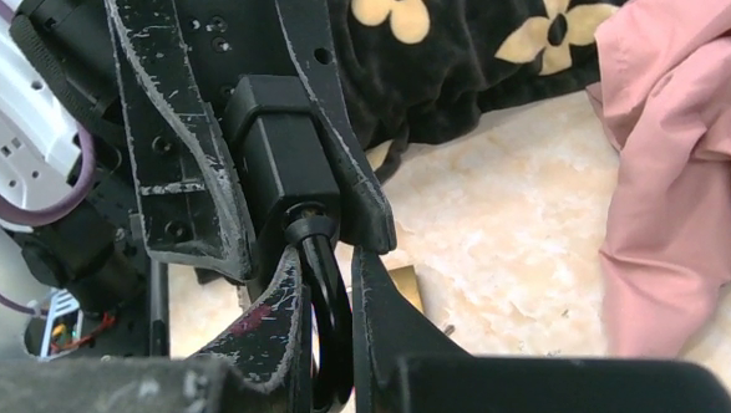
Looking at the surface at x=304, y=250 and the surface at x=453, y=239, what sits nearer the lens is the surface at x=304, y=250.
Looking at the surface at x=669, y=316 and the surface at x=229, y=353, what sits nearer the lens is the surface at x=229, y=353.
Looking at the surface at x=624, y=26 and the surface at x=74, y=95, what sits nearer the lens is the surface at x=74, y=95.
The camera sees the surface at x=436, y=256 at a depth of 0.52 m.
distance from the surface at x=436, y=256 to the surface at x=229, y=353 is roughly 0.45 m
